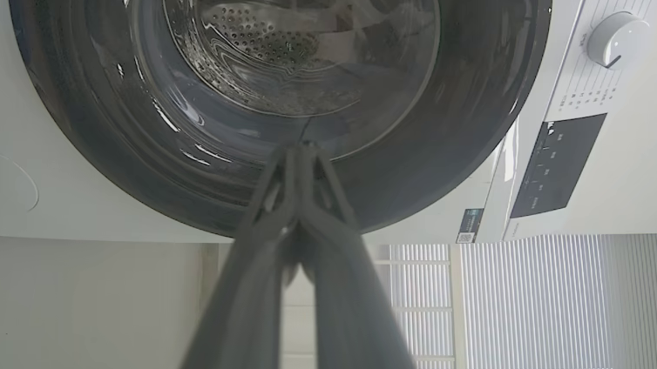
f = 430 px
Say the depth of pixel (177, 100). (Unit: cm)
Estimated at 47.1cm.
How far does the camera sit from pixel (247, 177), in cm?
50.4cm.
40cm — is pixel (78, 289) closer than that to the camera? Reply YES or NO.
NO
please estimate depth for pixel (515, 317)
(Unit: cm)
195.8cm, roughly.
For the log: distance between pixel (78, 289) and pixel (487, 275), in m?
Looks like 1.641m.
